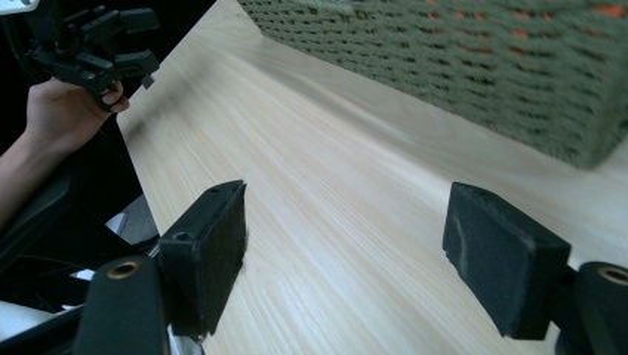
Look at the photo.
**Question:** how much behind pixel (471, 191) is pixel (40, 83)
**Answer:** about 11.4 inches

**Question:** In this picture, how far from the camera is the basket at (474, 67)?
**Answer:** about 6.6 inches

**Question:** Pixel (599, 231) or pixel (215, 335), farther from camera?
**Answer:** pixel (215, 335)

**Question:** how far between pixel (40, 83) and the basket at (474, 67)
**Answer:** about 18.2 inches

